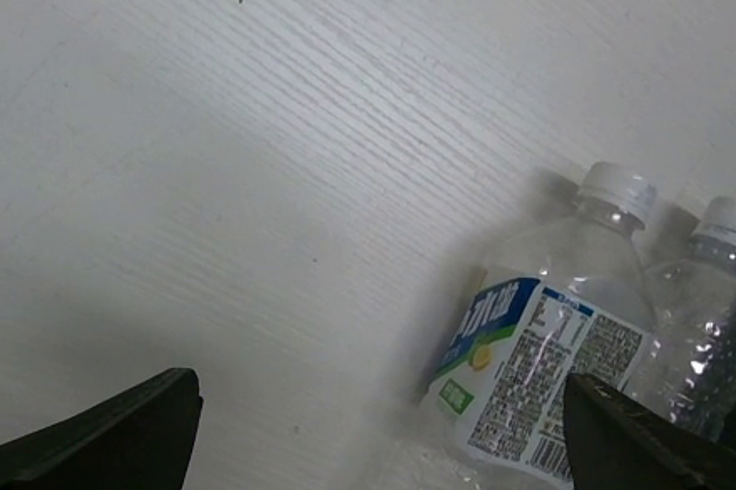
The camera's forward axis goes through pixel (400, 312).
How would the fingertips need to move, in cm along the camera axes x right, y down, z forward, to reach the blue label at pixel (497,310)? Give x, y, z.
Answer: (4.3, -1.8, 10.9)
